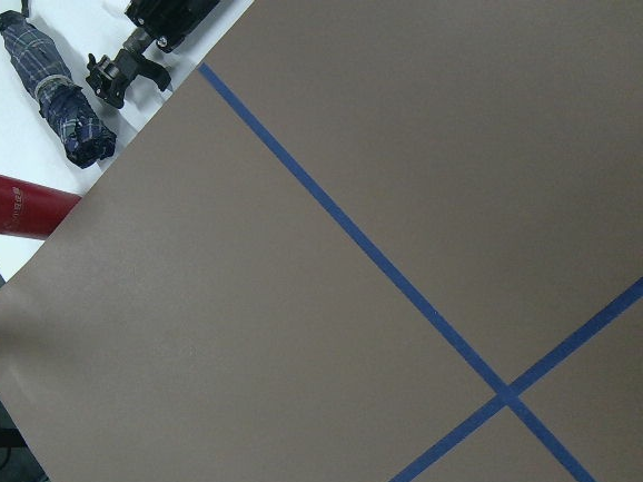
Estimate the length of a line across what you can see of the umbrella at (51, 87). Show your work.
Real size ~ 5.1 cm
Endpoints: (35, 98), (70, 75)
Size in the image = sqrt((70 - 35)**2 + (98 - 75)**2) = 42 px
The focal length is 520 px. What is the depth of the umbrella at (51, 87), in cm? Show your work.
Distance from the camera = focal length * real size / size in the image = 520 * 5.1 / 42 = 63.1 cm
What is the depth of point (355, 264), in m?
0.437
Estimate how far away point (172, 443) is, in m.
0.485
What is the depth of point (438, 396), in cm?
41.1
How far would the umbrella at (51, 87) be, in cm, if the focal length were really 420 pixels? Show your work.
Distance from the camera = focal length * real size / size in the image = 420 * 5.1 / 42 = 51.0 cm
